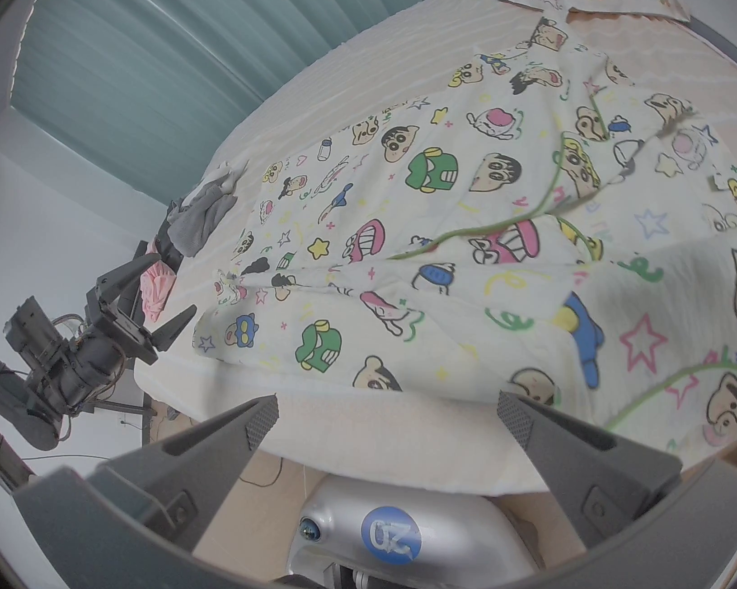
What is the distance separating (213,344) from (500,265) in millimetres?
334

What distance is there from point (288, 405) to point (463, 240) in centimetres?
19.9

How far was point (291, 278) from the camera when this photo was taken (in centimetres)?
21.2

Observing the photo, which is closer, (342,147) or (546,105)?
(546,105)

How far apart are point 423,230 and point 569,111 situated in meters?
0.178

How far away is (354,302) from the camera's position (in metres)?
0.187

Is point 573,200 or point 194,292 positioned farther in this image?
point 194,292

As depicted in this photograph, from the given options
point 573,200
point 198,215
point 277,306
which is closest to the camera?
point 573,200

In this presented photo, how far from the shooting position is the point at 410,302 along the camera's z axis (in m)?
0.154

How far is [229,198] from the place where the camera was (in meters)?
0.484

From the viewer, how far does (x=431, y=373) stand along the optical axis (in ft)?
0.454

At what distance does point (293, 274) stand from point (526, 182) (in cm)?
20.5

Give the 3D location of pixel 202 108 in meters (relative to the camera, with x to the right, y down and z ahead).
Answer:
(-1.152, -1.234, 1.107)

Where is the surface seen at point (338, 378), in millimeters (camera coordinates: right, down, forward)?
(-24, 65, 176)

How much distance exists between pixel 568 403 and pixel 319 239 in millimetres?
237

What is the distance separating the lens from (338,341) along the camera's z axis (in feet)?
0.606

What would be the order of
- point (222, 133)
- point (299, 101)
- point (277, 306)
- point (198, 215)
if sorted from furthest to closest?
point (222, 133), point (299, 101), point (198, 215), point (277, 306)

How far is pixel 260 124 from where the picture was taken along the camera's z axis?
2.401 ft

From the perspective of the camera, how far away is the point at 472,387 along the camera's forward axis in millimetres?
122

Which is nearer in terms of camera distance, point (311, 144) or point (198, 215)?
point (311, 144)

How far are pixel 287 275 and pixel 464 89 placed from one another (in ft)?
0.879

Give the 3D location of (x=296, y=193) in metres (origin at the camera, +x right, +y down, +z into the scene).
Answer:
(-0.105, -0.144, 0.313)

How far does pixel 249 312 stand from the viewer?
0.265 m
